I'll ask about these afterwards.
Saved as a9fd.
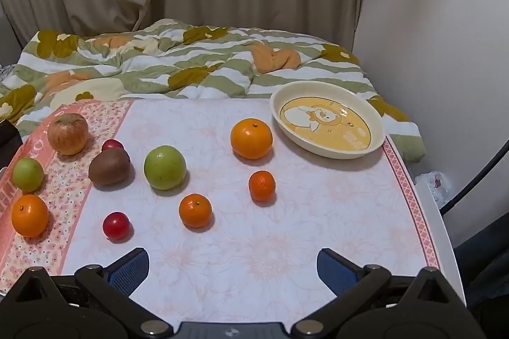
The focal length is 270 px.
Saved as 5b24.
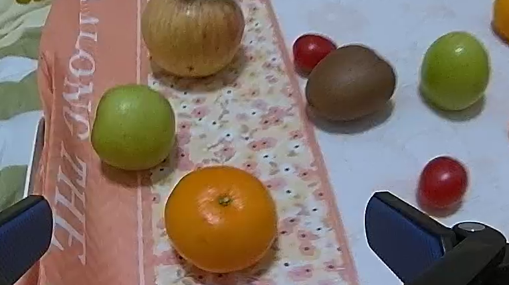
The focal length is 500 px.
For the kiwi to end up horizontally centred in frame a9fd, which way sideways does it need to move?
Right.
